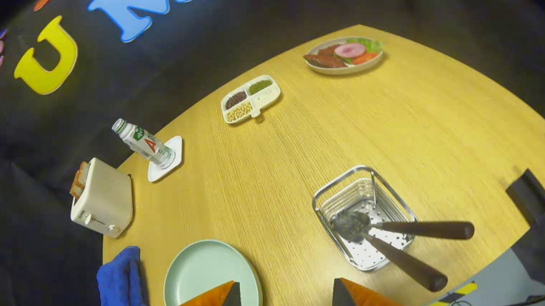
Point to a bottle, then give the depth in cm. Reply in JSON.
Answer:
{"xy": [143, 141], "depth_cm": 51.9}

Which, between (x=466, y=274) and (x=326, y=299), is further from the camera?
(x=326, y=299)

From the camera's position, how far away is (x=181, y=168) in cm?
56.1

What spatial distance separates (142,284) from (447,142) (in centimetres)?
62.5

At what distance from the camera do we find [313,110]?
1.473ft

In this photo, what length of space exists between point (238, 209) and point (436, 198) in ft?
0.990

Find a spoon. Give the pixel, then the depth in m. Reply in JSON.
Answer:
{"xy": [416, 228], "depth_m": 0.129}

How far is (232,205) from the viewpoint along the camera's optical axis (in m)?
0.391

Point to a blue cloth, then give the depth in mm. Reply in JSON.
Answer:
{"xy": [121, 285], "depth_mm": 310}

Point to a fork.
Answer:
(395,258)

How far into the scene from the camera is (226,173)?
0.455m

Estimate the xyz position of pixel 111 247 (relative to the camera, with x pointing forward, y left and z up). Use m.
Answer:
(0.527, 0.493, -0.291)

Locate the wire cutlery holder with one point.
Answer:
(364, 217)

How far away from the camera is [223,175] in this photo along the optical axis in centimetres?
45.5

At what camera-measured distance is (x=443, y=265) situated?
17.3 cm

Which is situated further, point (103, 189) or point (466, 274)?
point (103, 189)

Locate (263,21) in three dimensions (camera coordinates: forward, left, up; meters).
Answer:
(0.620, 0.035, 0.476)

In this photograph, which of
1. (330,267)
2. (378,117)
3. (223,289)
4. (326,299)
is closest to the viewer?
(223,289)

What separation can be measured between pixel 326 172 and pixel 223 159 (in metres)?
0.241

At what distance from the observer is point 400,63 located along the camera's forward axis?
42.7 centimetres

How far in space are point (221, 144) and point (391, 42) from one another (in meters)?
0.537

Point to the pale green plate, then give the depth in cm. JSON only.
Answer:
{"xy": [206, 272], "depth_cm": 31.3}

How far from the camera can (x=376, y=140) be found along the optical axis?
1.080 feet
